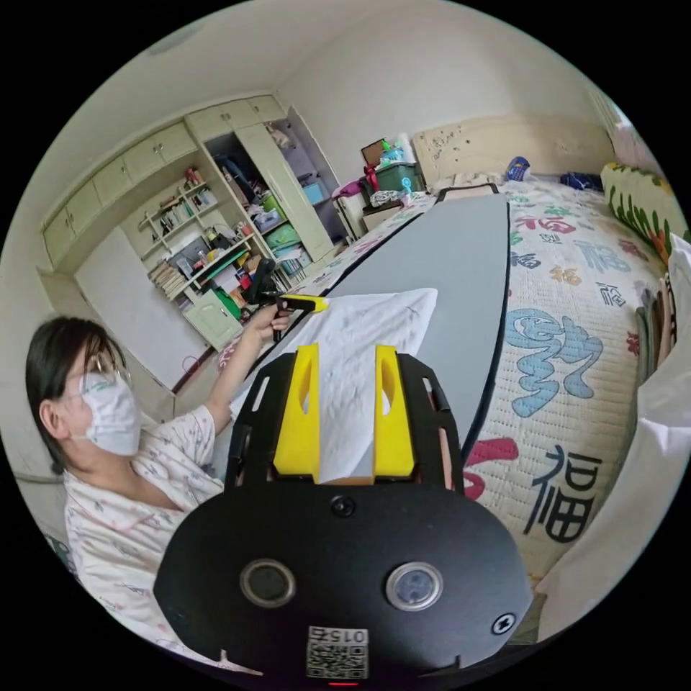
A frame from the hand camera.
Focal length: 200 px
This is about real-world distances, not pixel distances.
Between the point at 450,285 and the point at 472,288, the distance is 5.9 centimetres.
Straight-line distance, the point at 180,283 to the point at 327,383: 279.6 centimetres.
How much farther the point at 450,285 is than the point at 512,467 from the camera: 27.2 centimetres.
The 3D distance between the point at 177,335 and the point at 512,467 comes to 377.2 centimetres.
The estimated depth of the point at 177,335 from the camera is 261.1 centimetres.
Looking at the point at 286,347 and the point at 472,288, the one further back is the point at 286,347.
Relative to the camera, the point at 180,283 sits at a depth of 202.9 centimetres.
